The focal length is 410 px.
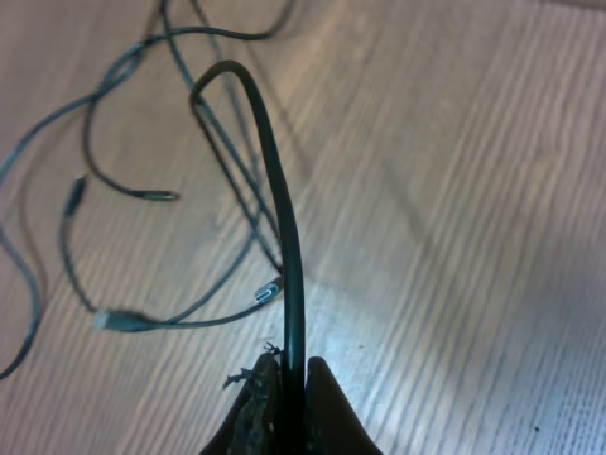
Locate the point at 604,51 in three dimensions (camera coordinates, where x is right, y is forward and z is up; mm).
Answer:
(226, 304, 132)

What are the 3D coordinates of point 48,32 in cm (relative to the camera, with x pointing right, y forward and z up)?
(-26.3, 41.9, 20.2)

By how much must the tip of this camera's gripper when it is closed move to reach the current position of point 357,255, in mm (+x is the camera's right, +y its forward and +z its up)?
(42, 220, 13)

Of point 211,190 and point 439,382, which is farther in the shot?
point 211,190

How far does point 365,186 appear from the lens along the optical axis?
0.323 m

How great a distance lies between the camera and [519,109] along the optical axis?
31.0 centimetres

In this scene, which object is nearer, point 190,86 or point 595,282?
point 595,282

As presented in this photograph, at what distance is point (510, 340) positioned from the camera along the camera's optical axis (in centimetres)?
28.3

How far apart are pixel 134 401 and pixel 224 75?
28.7 cm

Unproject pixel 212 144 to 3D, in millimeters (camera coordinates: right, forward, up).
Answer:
(-78, 356, 72)

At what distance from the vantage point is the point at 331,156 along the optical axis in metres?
0.333

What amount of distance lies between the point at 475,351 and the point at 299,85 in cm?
25.1

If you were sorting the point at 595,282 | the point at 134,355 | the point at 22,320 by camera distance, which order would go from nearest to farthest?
1. the point at 595,282
2. the point at 134,355
3. the point at 22,320

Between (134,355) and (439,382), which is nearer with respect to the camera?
(439,382)

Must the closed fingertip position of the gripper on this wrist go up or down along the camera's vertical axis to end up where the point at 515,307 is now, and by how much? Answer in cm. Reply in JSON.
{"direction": "down", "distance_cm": 2.2}

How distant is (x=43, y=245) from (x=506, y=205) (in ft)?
1.300

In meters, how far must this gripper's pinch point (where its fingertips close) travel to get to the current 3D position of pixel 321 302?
0.220

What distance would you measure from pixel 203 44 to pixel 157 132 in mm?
92

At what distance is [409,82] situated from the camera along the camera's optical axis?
1.085 ft

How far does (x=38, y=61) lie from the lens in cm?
41.5

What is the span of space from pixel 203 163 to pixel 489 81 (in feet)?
0.792

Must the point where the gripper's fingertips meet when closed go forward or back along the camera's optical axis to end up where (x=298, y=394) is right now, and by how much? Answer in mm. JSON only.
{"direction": "back", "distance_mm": 17}

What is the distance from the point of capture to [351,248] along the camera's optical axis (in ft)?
1.039

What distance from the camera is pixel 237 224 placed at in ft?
1.111

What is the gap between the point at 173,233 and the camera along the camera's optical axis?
0.349m

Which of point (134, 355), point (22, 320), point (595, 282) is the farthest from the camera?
point (22, 320)

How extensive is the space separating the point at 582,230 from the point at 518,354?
0.098 meters
